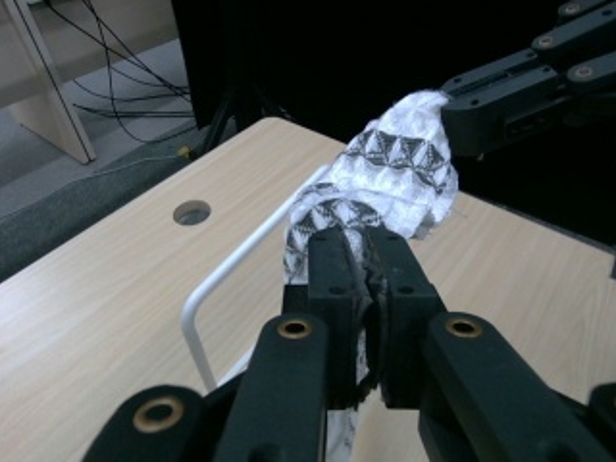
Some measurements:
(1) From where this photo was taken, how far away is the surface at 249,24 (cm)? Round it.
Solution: 133
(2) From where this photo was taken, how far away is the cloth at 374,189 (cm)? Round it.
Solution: 15
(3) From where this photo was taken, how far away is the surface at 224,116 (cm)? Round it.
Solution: 151
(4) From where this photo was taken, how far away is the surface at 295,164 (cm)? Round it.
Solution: 62
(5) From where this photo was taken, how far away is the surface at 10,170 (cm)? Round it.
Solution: 163
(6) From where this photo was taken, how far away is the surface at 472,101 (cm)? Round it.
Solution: 15
